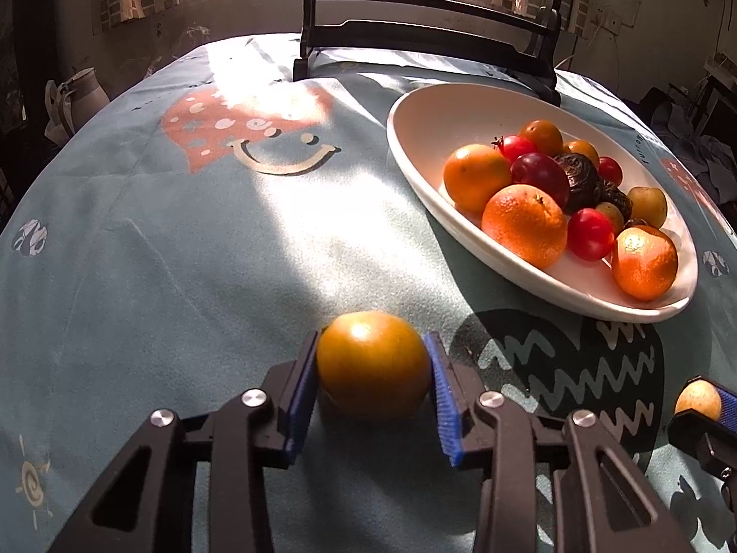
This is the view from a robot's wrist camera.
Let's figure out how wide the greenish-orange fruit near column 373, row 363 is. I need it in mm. roughly 37 mm
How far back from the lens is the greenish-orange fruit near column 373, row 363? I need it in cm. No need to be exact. roughly 9 cm
